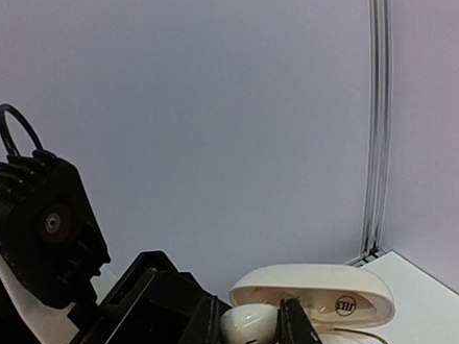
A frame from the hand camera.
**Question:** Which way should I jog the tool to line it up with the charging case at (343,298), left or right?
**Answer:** right

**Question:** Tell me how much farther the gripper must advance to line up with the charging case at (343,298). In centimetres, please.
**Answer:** 0.9 cm

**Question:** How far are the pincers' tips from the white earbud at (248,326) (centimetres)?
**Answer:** 0.7 cm

